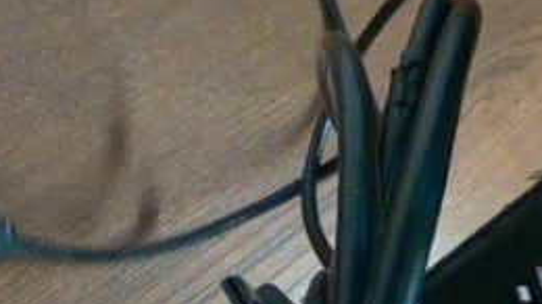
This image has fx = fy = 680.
- I want the one farther from the camera, point column 272, row 57 or point column 520, row 1.
= point column 520, row 1
- depth check: point column 174, row 9 vs point column 520, row 228, which is farther
= point column 174, row 9
- how far away is point column 388, row 263 from the camera in this shot
Measure in millimetres. Digits only.
= 78
- how far away is point column 507, row 11 from the camera in this shot
Measure in millimetres. Digits only.
= 453
- Check whether the distance from the camera to point column 317, row 90 is below 800 millimeters.
= yes
- Length of the straight line joining point column 520, row 228 and point column 272, row 57 in millimetres? Digits only.
= 233
- What distance is there between point column 317, row 90 and point column 388, row 263 in millimetres? Digits only.
= 274
